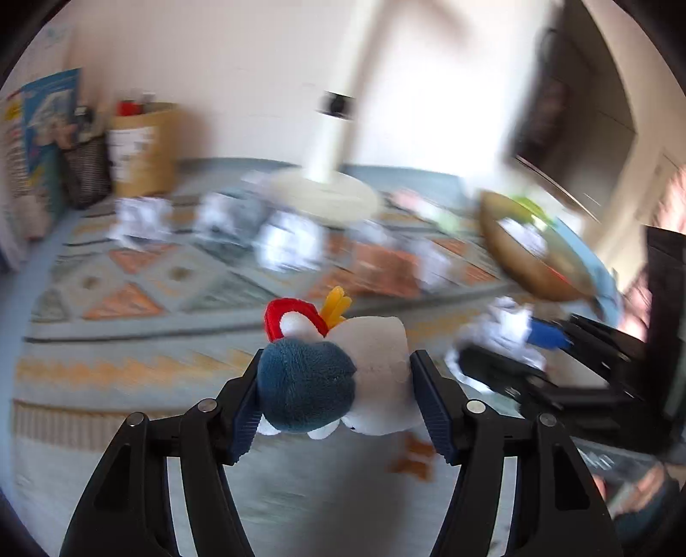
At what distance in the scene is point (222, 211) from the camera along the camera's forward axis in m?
0.198

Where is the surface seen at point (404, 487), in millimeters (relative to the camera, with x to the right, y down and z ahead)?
(40, 125, 125)

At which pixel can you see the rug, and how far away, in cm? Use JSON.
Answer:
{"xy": [128, 274], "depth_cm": 18.0}

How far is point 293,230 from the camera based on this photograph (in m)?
0.209

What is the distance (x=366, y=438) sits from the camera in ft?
0.480

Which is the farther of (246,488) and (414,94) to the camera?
(414,94)

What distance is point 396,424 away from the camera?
98 mm

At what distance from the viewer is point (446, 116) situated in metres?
0.392

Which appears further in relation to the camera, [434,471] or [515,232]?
[515,232]

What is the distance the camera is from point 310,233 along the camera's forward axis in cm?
20.9

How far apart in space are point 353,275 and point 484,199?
12.03 inches

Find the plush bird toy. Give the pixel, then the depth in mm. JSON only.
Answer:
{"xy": [330, 376], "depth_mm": 85}

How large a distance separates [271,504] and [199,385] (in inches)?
3.37

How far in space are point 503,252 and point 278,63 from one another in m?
0.402

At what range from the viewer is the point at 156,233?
7.91 inches

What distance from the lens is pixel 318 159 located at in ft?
1.071

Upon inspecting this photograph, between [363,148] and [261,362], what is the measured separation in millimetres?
420

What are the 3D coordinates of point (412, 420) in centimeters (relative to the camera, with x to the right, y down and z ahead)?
(3.1, 5.8, 10.0)

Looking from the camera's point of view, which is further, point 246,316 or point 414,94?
point 414,94
